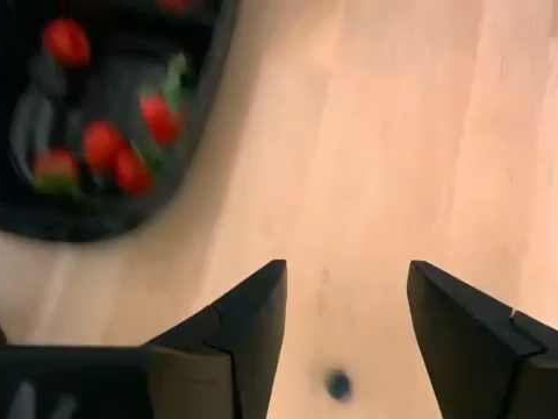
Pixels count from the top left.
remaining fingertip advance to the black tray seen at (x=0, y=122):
14.4 cm
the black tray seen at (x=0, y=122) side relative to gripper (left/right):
Left
